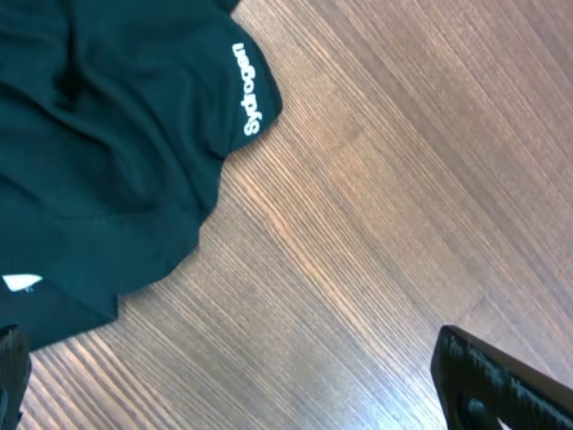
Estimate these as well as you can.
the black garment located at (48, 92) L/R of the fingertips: left
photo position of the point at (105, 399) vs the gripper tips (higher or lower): lower
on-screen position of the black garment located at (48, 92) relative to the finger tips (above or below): above
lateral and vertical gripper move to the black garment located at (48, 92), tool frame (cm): 8.7 left, then 3.1 up
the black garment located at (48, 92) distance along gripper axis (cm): 12.7
